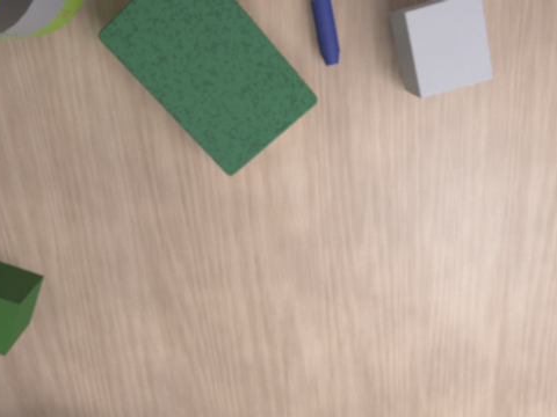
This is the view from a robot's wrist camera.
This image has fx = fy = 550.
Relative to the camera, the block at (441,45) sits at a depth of 27.5 centimeters.
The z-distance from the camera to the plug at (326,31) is 29.4 centimeters.
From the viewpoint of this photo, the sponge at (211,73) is 28.3 centimeters away.
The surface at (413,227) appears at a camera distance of 34.5 centimeters.
